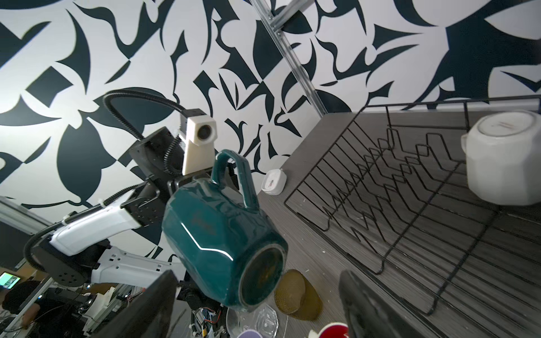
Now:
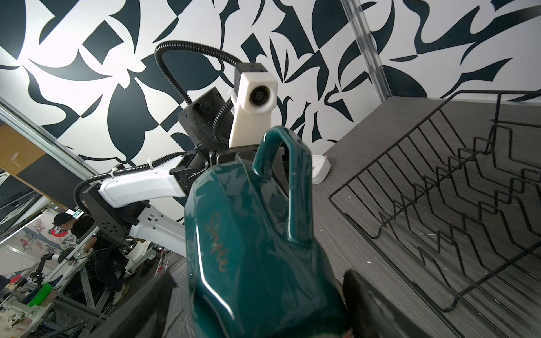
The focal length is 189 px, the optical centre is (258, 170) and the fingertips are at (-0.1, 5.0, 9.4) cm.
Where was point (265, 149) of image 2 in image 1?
[218, 166]
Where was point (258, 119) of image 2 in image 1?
[205, 149]
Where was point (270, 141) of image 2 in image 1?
[220, 160]
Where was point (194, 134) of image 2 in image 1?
[146, 168]
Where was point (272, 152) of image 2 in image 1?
[222, 167]
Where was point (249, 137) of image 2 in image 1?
[200, 163]
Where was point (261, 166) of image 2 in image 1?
[217, 177]
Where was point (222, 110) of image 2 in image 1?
[171, 147]
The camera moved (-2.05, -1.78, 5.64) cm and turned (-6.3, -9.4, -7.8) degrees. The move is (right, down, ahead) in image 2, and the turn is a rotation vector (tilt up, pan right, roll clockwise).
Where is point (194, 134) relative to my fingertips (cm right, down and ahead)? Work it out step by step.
Match in image 1: (146, 168)
Lens distortion: small
Without the rotation = (146, 168) rotated by (6.3, 9.4, 7.8) degrees = (186, 136)
Disparity in x = 186 - 194 = -8 px, too small to triangulate
Depth ≈ 26.0 cm
Right of the camera ≈ -8.8 cm
Down from the camera ≈ -4.7 cm
Offset = (right, down, depth) - fingertips = (-8.8, -4.7, 26.0) - (-0.1, 5.0, 9.4) = (-8.7, -9.7, 16.6) cm
If I closed now, would that point be between the fingertips? no
